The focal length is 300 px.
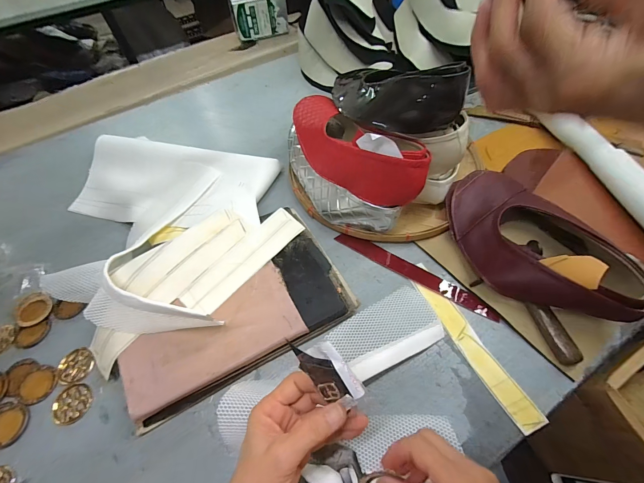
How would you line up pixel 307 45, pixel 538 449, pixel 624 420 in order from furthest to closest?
pixel 307 45
pixel 538 449
pixel 624 420

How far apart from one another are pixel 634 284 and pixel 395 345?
30.0 cm

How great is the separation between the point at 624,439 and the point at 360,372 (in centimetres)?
30.5

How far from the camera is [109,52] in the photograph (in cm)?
169.7

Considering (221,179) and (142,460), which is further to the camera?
(221,179)

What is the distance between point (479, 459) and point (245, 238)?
15.83 inches

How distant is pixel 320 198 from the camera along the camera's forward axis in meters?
0.508

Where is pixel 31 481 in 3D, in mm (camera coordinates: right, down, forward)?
(-330, 273, 342)

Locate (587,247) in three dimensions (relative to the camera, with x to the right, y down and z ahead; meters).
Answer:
(0.387, 0.009, 0.438)

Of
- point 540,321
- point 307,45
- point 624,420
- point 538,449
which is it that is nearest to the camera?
point 624,420

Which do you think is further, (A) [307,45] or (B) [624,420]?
(A) [307,45]

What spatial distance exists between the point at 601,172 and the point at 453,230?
299 millimetres

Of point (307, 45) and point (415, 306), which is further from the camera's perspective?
point (307, 45)

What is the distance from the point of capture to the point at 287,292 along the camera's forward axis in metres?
0.413

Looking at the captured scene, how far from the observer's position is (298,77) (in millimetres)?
780

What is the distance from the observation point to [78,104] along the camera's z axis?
1.181m

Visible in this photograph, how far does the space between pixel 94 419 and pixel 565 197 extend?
30.51 inches

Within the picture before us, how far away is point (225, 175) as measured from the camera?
545 mm

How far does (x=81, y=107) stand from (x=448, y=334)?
4.953 feet

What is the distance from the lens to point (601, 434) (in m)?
0.368

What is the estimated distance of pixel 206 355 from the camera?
37.2 cm

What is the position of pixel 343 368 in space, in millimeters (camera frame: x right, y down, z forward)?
(18, 110, 259)

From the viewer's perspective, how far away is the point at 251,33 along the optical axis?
4.294 feet
